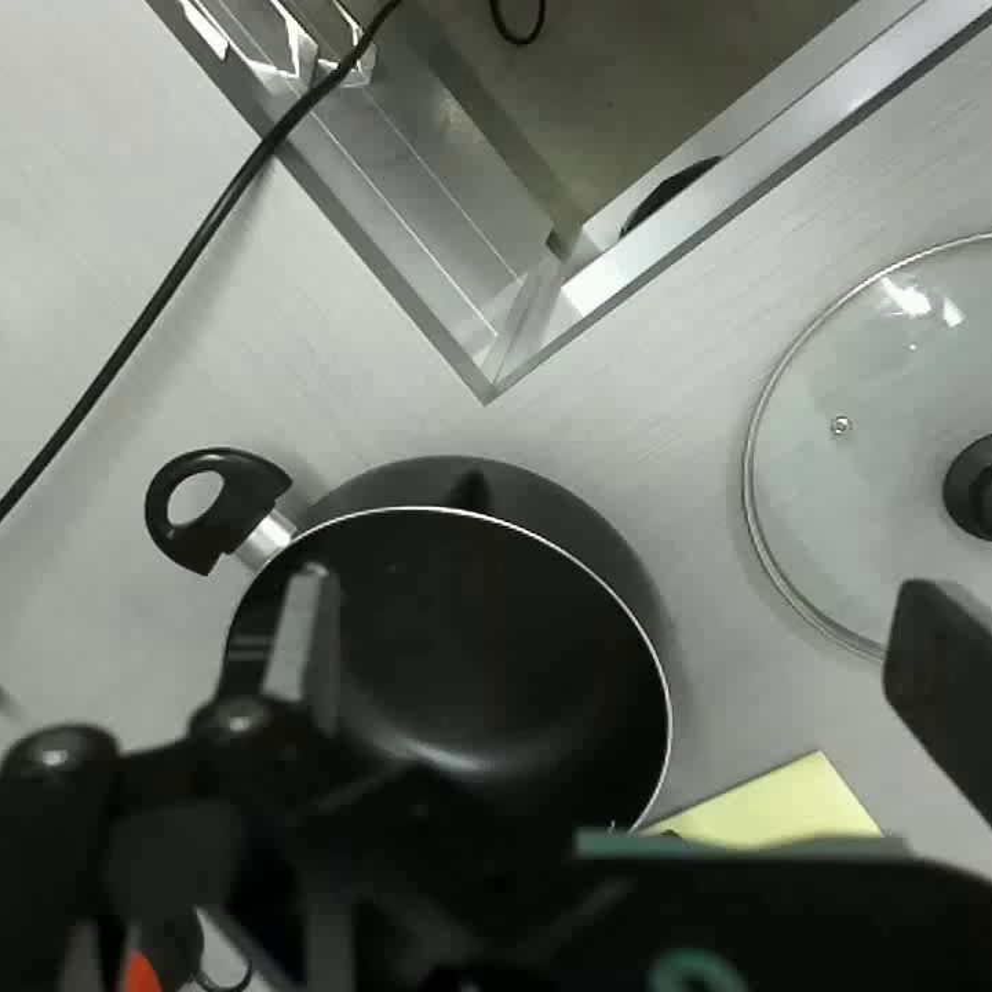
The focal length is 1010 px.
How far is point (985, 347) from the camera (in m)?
0.510
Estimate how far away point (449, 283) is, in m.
0.605
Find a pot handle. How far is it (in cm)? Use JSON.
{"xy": [193, 542], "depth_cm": 51.8}
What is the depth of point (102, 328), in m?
0.610
